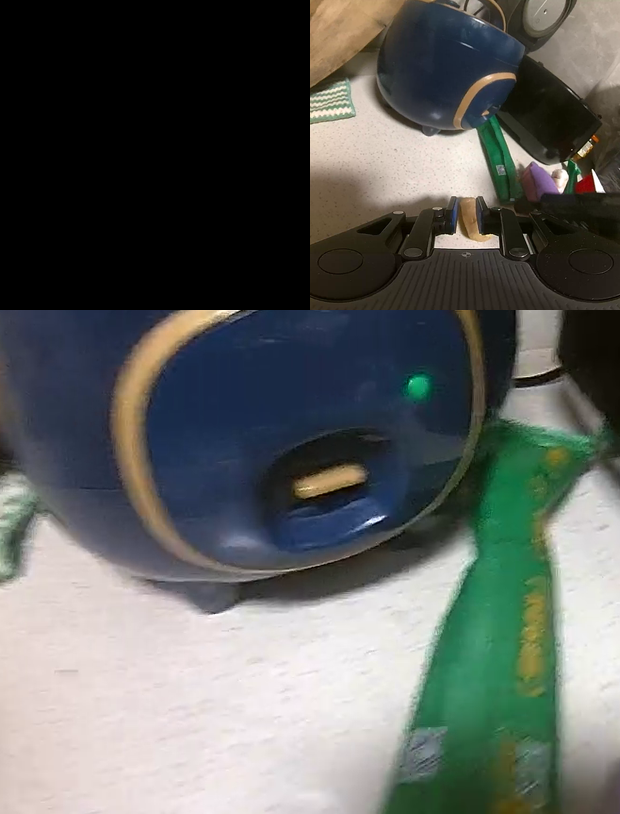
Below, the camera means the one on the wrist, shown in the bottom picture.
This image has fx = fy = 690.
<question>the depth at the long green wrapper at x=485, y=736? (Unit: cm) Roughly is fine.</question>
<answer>21</answer>
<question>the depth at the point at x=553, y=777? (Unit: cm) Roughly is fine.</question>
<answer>20</answer>
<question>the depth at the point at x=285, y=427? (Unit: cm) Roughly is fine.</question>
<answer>22</answer>
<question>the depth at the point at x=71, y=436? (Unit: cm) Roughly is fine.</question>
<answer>23</answer>
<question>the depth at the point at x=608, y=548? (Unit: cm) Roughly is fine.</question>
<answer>31</answer>
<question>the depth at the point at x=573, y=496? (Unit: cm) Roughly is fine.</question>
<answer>34</answer>
